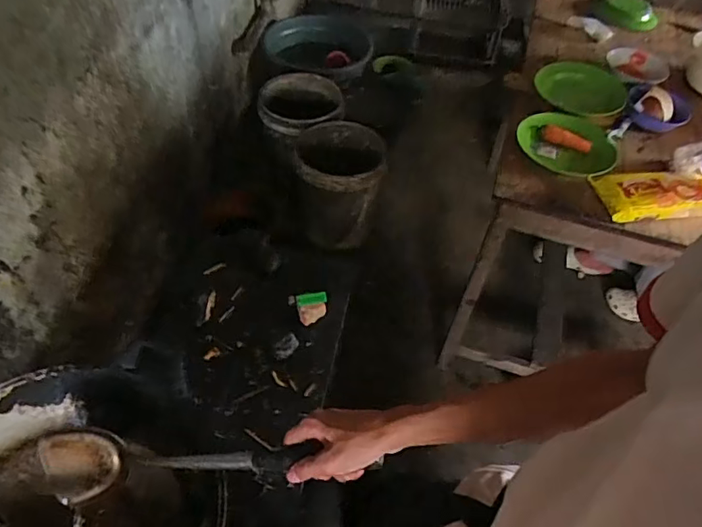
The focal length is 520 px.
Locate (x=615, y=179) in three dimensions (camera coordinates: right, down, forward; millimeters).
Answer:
(531, -168, 1040)

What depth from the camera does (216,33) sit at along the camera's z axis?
1.884m

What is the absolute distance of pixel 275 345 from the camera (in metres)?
1.101

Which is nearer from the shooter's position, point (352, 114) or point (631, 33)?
point (631, 33)

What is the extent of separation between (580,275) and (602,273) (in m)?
0.084

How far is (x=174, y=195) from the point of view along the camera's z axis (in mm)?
1686

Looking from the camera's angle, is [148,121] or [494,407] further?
[148,121]

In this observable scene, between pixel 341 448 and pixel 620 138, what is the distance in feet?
3.179

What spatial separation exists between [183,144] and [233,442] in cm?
108.1

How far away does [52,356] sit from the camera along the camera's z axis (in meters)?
1.187

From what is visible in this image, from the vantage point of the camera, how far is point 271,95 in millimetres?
2056

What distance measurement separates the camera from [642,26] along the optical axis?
1.501 meters

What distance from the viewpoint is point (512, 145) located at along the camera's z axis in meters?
1.176

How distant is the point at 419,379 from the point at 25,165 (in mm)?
1214

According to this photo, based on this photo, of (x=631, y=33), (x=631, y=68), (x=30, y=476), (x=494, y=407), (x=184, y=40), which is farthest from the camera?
(x=184, y=40)

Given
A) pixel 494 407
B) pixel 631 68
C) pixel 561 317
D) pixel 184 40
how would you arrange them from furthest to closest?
pixel 561 317
pixel 184 40
pixel 631 68
pixel 494 407

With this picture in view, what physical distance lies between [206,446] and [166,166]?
97.9 centimetres

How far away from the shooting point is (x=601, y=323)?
1790 millimetres

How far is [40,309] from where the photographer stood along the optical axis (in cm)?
114.2

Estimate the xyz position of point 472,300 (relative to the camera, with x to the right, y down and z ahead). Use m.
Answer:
(0.316, 0.095, 1.357)

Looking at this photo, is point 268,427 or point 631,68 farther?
point 631,68

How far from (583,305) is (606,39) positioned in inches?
33.82

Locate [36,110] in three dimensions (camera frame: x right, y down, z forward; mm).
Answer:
(-605, -294, 1017)
